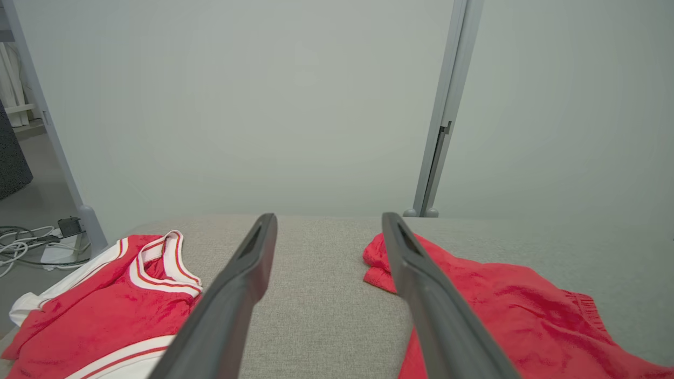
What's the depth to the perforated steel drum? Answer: No perforated steel drum visible.
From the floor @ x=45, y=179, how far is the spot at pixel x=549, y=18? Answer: 2242 millimeters.
